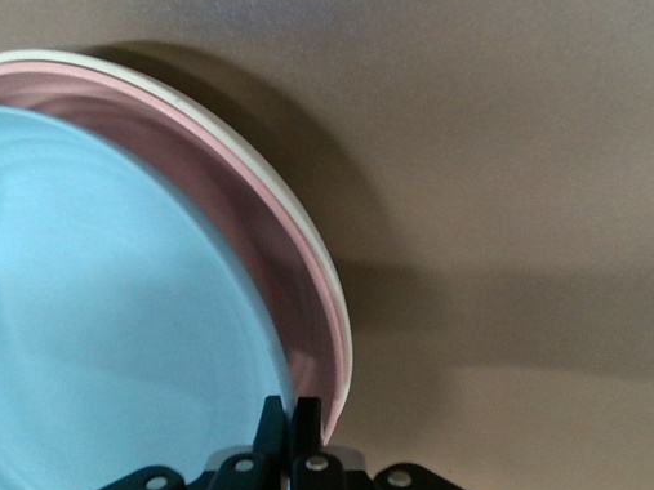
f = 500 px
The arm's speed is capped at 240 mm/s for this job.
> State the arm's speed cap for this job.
The arm's speed is capped at 240 mm/s.
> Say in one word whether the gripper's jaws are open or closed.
Closed
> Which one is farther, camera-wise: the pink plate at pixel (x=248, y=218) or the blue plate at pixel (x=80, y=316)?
Probably the blue plate.
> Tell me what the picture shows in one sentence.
A black gripper is next to a stack of round dishes in blue, pink and cream on a plain brownish surface.
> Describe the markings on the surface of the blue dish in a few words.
Faint concentric rings
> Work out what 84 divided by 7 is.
84 divided by 7 is 12.
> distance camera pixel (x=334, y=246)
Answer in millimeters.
That's 187 millimeters.
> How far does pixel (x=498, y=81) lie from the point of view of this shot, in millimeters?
Pixel (x=498, y=81) sits about 142 millimeters away.
